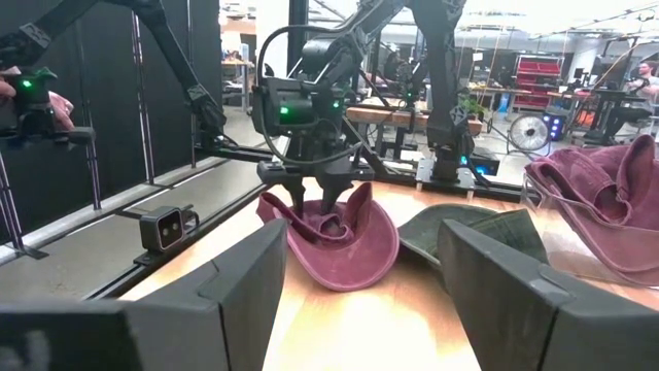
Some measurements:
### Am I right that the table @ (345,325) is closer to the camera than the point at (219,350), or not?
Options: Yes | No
No

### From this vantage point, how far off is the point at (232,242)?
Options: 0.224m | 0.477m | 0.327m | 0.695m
0.477m

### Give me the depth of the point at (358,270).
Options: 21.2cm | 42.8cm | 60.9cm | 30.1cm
42.8cm

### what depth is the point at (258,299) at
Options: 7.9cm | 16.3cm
7.9cm

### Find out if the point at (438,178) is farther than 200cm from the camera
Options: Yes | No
No

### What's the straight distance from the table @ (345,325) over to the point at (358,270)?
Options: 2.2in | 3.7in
3.7in

